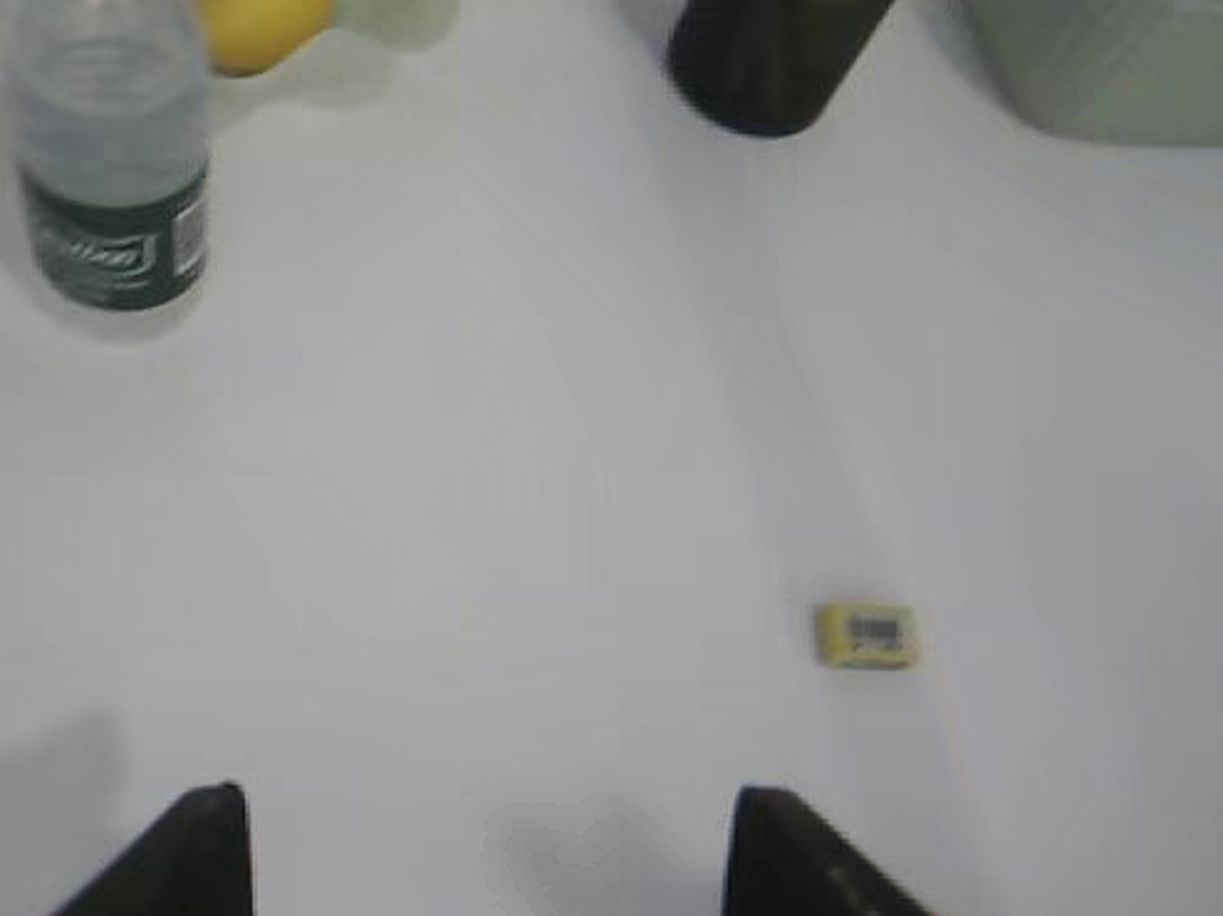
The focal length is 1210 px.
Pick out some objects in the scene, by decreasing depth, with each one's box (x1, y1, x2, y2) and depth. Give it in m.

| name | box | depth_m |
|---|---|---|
| black cylindrical container | [668, 0, 891, 136] | 0.506 |
| yellow object | [817, 604, 921, 668] | 0.432 |

